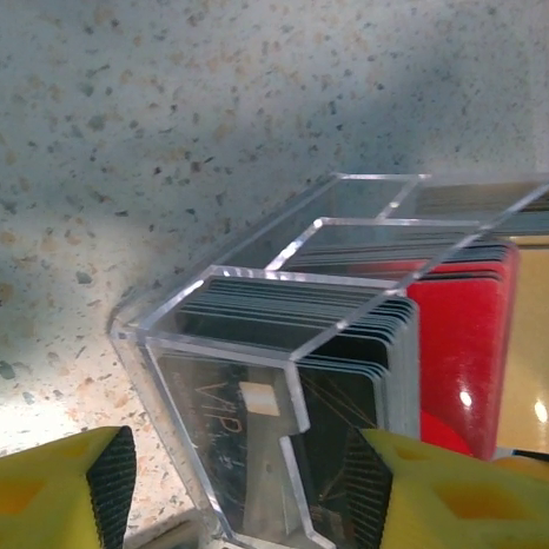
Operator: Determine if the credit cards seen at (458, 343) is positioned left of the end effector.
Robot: no
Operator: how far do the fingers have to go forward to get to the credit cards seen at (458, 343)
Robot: Looking down the gripper's axis, the fingertips are behind the credit cards seen at (458, 343) by 33 millimeters.
